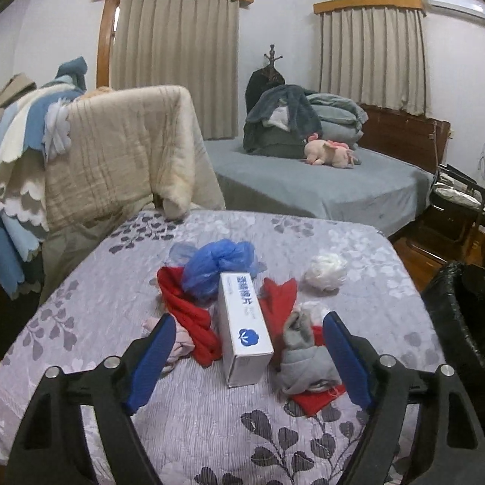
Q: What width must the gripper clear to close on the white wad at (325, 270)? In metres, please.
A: 0.050 metres
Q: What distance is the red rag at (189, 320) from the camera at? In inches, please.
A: 8.9 inches
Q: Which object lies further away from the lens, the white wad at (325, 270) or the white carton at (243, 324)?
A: the white wad
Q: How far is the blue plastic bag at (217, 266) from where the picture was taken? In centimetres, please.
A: 25.2 centimetres
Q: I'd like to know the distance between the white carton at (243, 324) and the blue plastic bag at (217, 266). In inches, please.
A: 3.3 inches
